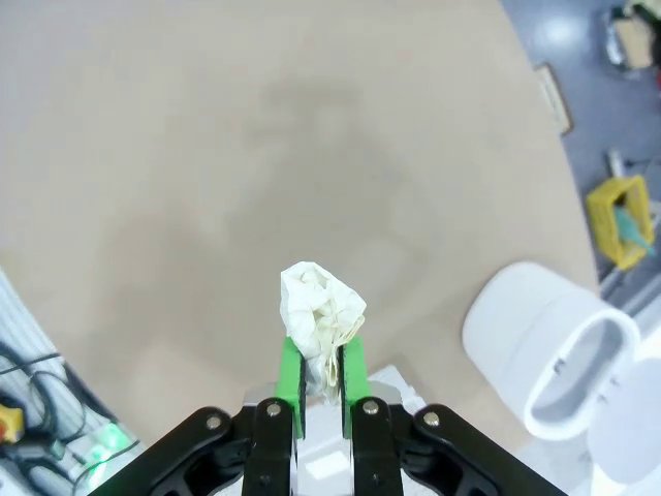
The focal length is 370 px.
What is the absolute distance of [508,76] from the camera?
0.309 meters

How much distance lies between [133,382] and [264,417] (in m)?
0.343

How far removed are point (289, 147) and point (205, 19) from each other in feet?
0.461

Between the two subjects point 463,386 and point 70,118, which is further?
point 463,386

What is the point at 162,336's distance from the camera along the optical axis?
34.5 centimetres

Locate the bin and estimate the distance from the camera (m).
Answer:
(548, 351), 0.256 m

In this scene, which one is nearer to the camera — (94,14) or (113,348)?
(94,14)

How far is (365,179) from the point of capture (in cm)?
32.4

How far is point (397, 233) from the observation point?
34.2 centimetres

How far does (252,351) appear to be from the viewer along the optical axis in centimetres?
36.1

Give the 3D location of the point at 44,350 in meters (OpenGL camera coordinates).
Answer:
(-0.470, -0.153, -0.475)

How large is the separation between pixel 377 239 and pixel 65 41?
0.361 metres

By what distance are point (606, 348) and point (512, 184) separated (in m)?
0.198

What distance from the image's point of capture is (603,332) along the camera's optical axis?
314 millimetres

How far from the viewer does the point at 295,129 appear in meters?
0.304

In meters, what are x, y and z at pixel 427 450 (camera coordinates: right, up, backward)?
(0.025, -0.051, -0.089)

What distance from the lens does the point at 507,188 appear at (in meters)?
0.343

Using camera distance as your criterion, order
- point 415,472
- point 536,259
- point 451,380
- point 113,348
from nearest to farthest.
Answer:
point 415,472, point 113,348, point 536,259, point 451,380
